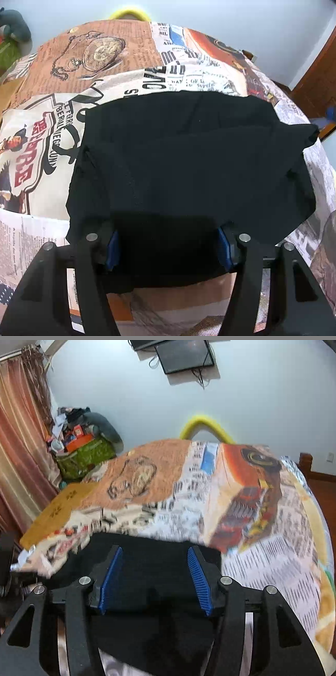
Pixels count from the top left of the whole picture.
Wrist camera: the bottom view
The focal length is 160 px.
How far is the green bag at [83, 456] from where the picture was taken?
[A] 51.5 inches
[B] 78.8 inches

A

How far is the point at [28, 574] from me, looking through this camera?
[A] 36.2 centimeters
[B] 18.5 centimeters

B

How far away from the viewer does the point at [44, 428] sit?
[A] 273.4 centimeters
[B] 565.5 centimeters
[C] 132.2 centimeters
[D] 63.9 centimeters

C

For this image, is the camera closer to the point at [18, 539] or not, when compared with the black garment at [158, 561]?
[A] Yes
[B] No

B

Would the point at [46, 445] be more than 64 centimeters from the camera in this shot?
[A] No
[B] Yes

B

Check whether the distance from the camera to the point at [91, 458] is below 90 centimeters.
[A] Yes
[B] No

B

